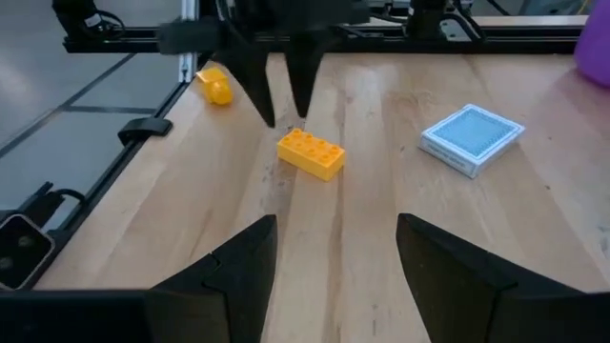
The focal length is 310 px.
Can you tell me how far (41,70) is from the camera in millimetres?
2314

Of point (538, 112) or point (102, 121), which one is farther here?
point (102, 121)

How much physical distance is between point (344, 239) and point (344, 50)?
1.206 ft

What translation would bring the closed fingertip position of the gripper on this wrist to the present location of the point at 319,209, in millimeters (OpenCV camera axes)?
(1, 14, 166)

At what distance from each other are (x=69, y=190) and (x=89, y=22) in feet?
1.348

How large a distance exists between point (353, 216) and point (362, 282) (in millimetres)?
60

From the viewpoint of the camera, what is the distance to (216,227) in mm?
265

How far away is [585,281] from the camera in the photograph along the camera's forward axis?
0.716ft

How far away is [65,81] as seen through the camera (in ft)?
7.117

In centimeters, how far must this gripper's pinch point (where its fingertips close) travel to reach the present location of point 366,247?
14.7

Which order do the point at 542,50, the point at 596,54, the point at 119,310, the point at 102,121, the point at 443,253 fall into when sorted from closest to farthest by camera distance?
the point at 119,310, the point at 443,253, the point at 596,54, the point at 542,50, the point at 102,121

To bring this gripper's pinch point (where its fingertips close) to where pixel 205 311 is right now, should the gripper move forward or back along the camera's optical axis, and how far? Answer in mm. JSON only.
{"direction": "back", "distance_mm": 60}

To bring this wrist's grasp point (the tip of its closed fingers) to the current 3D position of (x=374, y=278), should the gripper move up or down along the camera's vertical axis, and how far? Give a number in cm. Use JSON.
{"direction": "down", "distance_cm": 5.9}

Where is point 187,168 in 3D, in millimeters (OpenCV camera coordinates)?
(-125, -5, 322)

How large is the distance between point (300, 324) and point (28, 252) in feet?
0.675

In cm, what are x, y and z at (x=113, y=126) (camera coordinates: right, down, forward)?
(-109.9, -26.4, 174.3)

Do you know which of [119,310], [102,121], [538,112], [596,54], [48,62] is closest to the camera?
[119,310]

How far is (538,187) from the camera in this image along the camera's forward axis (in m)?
0.284

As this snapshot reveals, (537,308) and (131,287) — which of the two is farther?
(131,287)

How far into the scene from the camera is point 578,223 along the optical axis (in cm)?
25.4

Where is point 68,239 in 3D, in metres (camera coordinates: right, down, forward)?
(-0.203, 0.057, 0.259)

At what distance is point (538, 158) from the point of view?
31.2cm

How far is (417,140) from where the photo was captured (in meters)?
0.341

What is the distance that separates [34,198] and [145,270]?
0.352 ft

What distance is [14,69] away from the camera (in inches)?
92.39

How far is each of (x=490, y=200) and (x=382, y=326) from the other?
0.510ft
